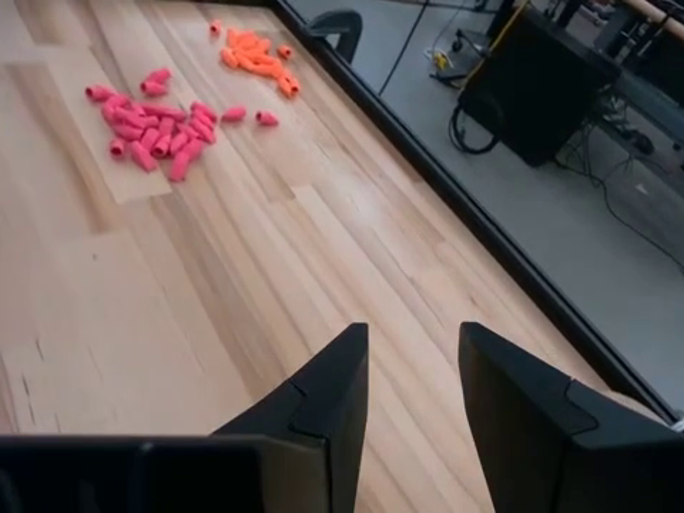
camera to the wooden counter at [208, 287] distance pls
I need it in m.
0.323
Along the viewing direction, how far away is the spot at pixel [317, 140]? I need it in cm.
47.8
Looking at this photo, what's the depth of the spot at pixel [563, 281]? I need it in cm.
181.5
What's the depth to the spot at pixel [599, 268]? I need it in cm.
195.6
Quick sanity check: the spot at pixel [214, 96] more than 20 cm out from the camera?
Yep.
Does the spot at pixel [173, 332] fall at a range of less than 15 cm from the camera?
Nope.
